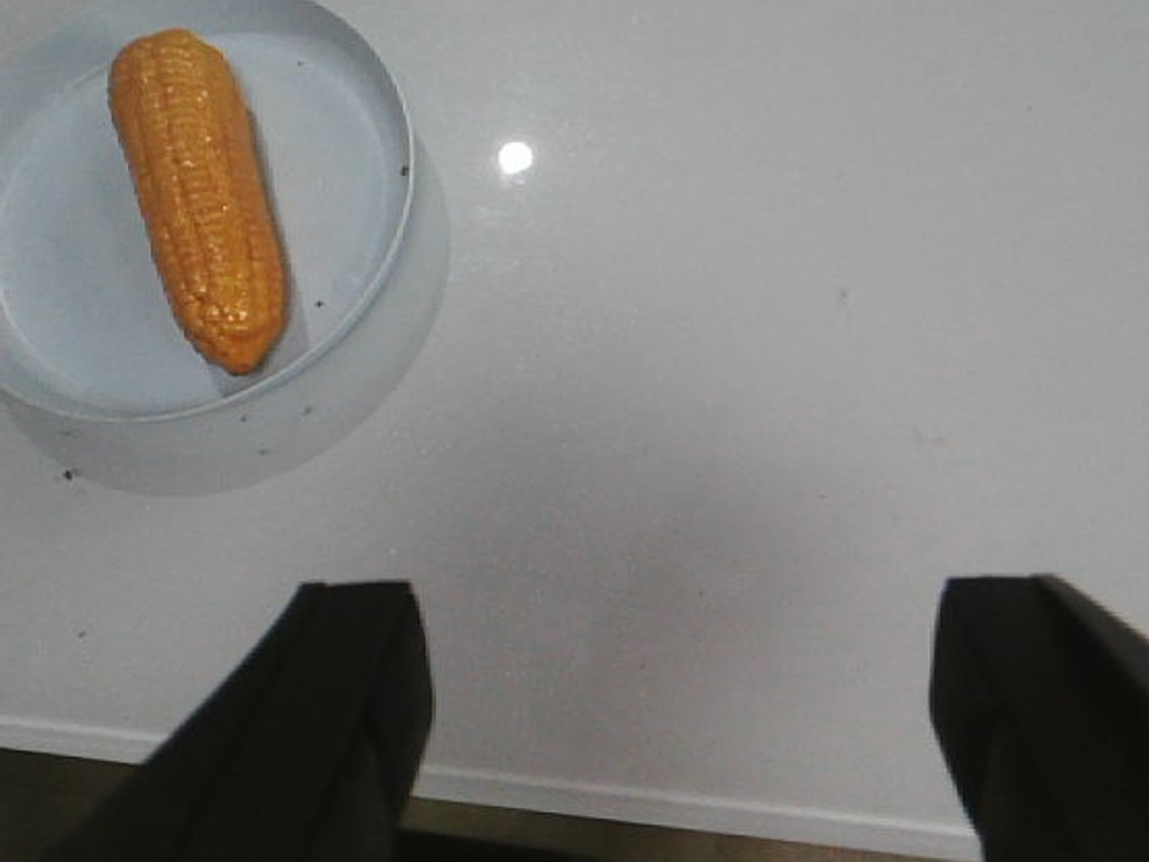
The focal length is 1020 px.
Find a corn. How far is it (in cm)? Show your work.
Pixel: (176, 102)
Edge pixels: (156, 33), (253, 368)
Size in the image = √((253 - 156)² + (368 - 33)²) = 349 px
Actual size ≈ 13.0 cm
Distance = focal length × actual size / size in the image = 1020 × 13.0 / 349 = 38.0 cm
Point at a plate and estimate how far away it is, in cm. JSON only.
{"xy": [94, 350], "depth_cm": 38.2}
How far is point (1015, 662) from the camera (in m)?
0.094
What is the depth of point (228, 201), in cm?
35.9
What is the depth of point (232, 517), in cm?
36.0
